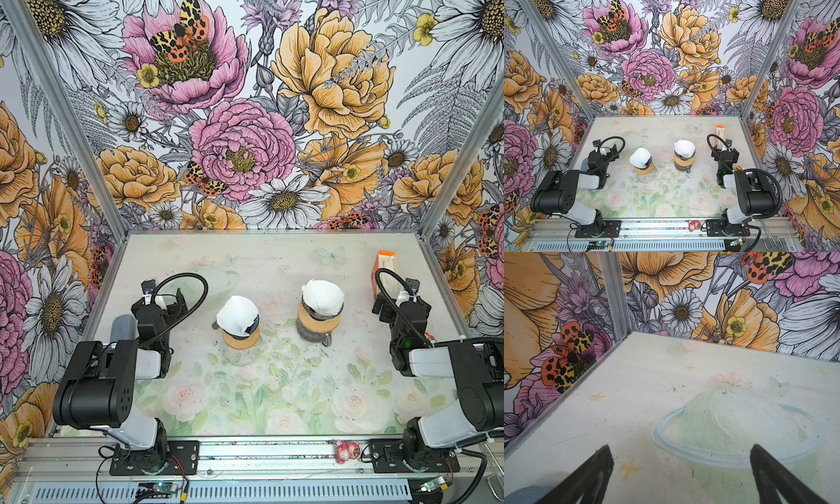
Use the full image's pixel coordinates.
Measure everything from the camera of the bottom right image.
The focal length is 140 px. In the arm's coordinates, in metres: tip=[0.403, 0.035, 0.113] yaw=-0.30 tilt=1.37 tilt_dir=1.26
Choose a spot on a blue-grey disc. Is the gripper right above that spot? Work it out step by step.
Blue-grey disc: at (526, 492)
Where the gripper would land: (675, 499)
Gap right in the picture ≈ -0.140 m
Gap up in the picture ≈ -0.002 m
Picture right, in the arm's axes = (cos(yaw), sin(yaw)) = (cos(-0.30), sin(-0.30)) = (0.955, -0.296)
Picture up, in the arm's axes = (-sin(yaw), cos(yaw)) = (0.296, 0.955)
Move = gap right × picture right + gap up × picture up = -0.140 × (0.955, -0.296) + (-0.002) × (0.296, 0.955) = (-0.134, 0.040) m
Goal = tip + move = (0.403, 0.035) + (-0.134, 0.040) = (0.269, 0.075) m
Distance to move = √((-0.134)² + 0.040²) = 0.140 m
Lined up (within 0.02 m)? 0.140 ≥ 0.02, so no
